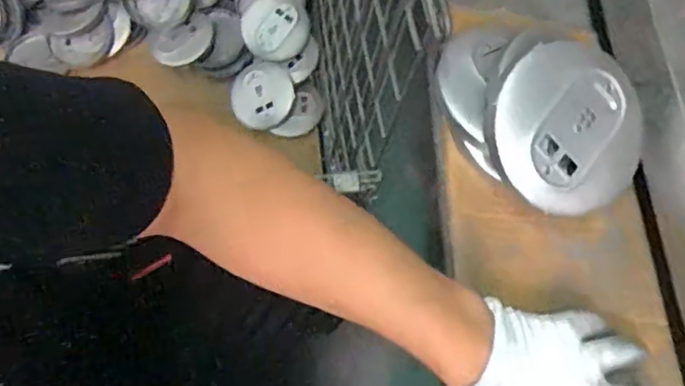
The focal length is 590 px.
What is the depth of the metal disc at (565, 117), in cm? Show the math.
Edge pixels: (565, 40), (565, 216)
Real span ≈ 13.7 cm
Span in the image = 216 − 40 = 176 px
Distance = focal length × real span / span in the image = 590 × 13.7 / 176 = 45.9 cm
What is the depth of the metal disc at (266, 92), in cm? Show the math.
Edge pixels: (262, 61), (262, 131)
Real span ≈ 13.7 cm
Span in the image = 131 − 61 = 70 px
Distance = focal length × real span / span in the image = 590 × 13.7 / 70 = 115.5 cm
